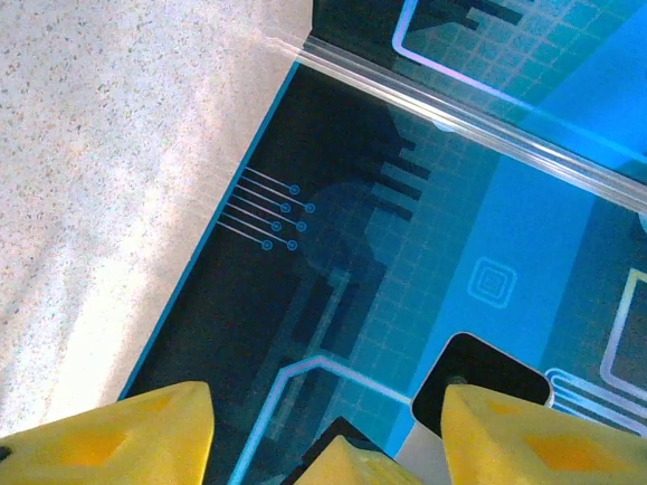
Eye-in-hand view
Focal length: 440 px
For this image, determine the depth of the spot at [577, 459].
6.9 cm
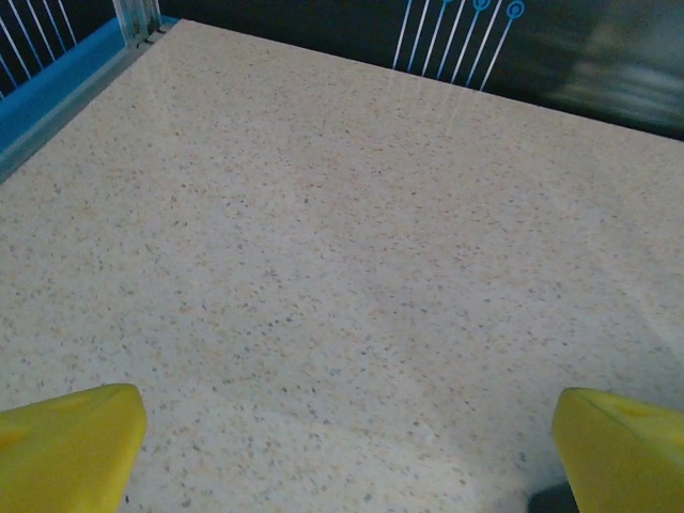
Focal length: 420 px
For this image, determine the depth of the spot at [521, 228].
35.8 cm
